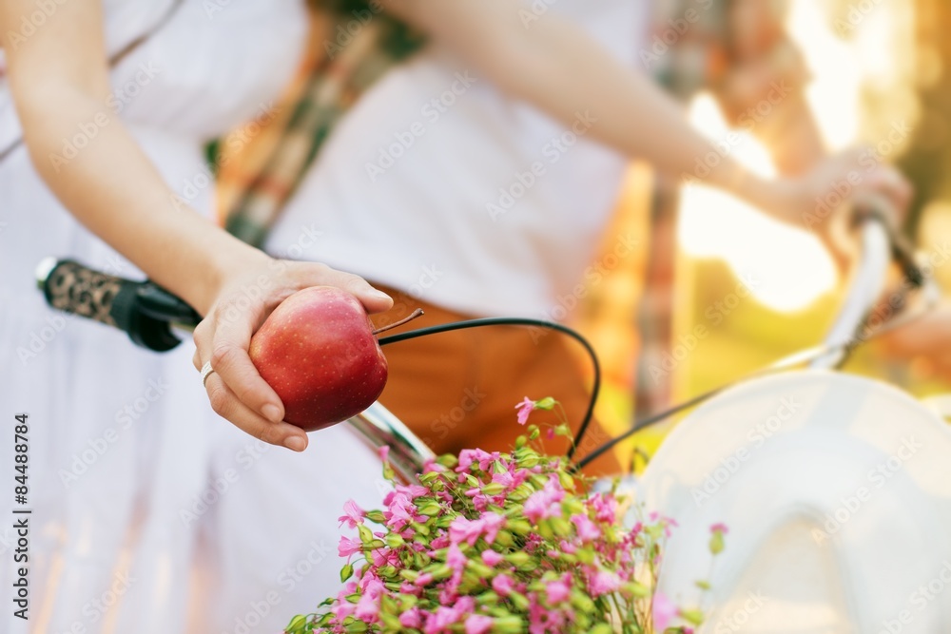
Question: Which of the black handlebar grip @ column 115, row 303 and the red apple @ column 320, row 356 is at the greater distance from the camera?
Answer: The black handlebar grip.

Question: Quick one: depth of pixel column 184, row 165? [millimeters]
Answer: About 956 millimeters.

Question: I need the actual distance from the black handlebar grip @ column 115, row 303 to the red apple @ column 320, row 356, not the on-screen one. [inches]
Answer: About 7.1 inches.

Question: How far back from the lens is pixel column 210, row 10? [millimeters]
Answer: About 946 millimeters.

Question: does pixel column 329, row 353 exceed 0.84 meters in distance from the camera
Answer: No.

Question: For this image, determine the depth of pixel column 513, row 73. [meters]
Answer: About 1.053 meters.

